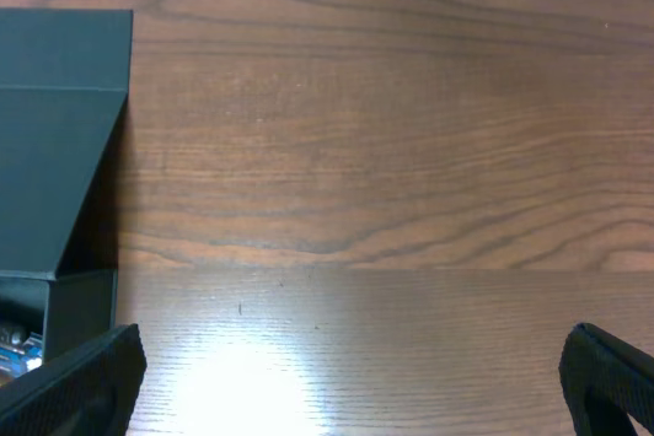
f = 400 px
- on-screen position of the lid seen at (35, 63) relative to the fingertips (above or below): above
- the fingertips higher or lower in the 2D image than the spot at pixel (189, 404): higher
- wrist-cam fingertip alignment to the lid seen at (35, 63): 29 centimetres to the left and 5 centimetres up
